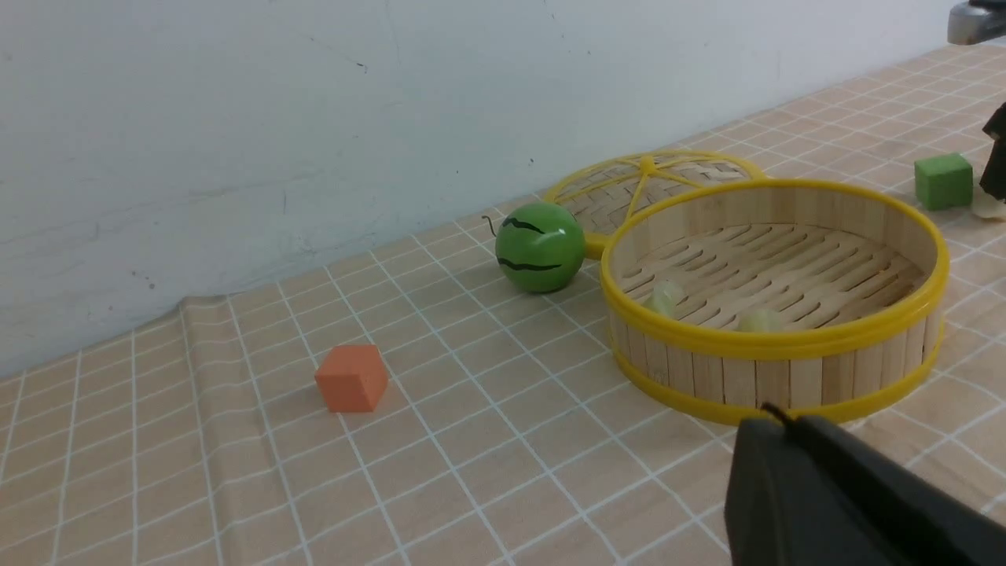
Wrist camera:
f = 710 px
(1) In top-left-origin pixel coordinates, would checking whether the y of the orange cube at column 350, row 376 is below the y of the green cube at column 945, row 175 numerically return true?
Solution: no
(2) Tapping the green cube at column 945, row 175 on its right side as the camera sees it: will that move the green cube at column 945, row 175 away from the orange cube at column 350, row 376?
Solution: no
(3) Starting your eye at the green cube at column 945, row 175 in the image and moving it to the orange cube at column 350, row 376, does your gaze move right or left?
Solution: left
